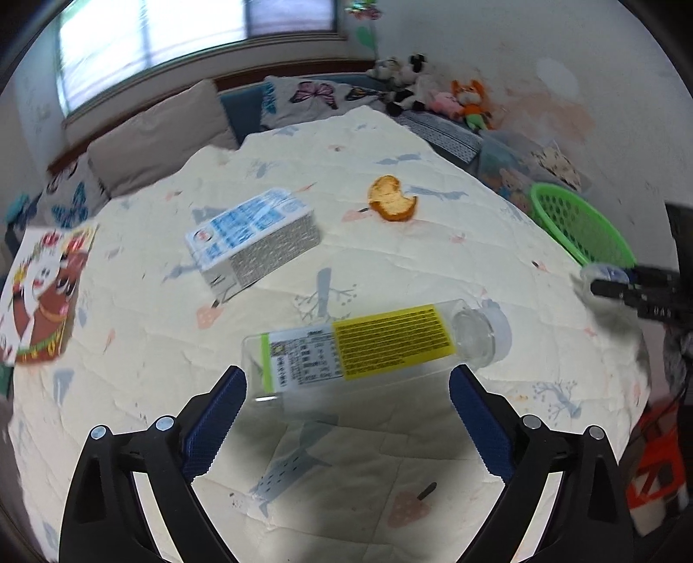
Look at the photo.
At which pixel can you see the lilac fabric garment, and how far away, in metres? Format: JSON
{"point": null, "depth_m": null}
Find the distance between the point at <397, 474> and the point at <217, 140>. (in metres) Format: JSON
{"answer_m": 1.136}
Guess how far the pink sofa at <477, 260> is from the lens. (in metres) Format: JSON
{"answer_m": null}
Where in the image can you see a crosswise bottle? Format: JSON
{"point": [372, 346]}
